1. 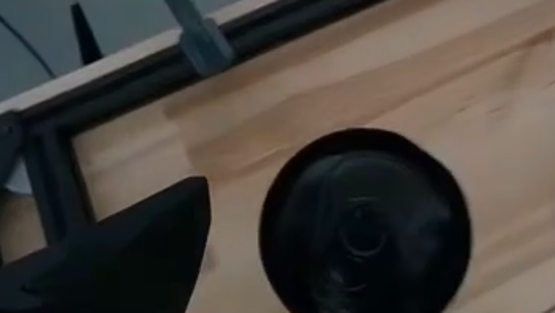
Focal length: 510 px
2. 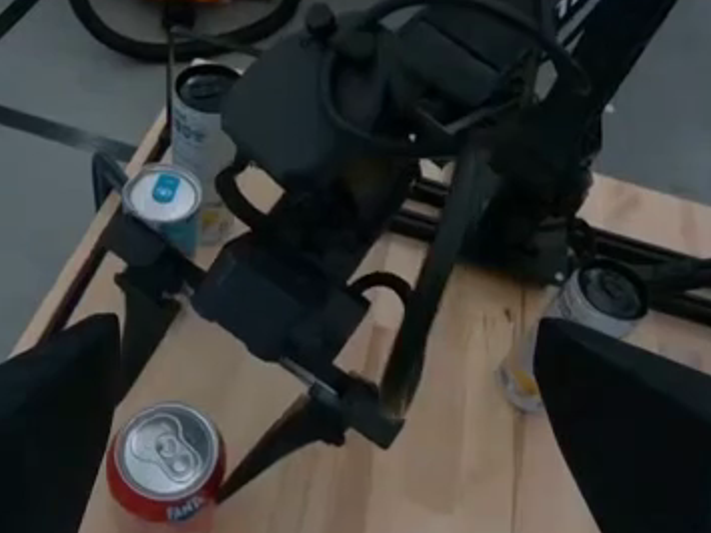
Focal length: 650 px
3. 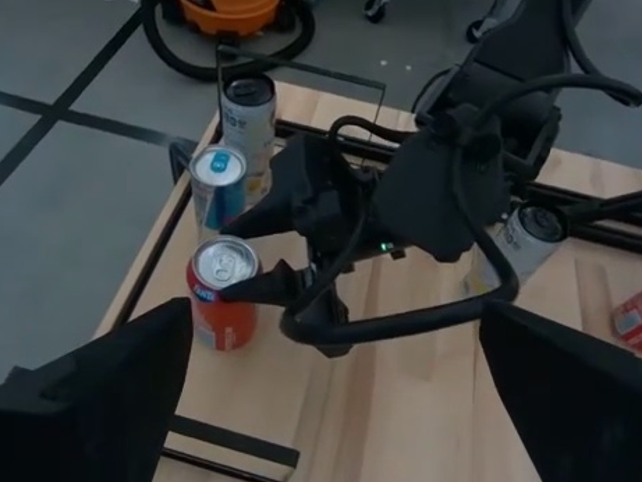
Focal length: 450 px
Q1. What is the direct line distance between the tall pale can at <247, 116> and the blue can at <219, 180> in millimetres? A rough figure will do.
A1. 79 millimeters.

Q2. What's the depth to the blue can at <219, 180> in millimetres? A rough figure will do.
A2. 414 millimeters.

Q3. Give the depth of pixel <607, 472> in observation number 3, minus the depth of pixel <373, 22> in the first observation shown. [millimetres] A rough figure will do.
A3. -229 millimeters.

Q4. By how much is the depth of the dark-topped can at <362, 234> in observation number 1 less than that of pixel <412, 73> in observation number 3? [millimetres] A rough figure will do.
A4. 2086 millimeters.

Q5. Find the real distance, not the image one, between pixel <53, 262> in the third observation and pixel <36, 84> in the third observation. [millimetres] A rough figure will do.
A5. 929 millimeters.

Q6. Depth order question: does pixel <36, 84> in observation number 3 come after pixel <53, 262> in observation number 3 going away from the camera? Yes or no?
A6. Yes.

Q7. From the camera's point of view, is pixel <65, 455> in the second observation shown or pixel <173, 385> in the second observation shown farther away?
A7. Pixel <173, 385> in the second observation shown.

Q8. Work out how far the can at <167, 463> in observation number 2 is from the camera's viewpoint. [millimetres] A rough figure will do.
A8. 333 millimeters.

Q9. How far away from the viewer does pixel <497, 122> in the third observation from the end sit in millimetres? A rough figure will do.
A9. 276 millimeters.

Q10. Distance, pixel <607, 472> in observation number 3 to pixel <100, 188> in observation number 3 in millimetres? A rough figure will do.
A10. 1742 millimeters.

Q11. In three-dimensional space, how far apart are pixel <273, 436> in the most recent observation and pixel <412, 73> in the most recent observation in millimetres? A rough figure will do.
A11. 2110 millimeters.

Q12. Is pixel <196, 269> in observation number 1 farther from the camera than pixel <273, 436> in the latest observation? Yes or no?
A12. No.

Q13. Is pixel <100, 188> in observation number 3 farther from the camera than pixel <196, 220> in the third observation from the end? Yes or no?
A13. Yes.

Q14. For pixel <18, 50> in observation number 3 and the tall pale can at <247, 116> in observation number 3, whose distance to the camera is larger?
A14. Pixel <18, 50> in observation number 3.

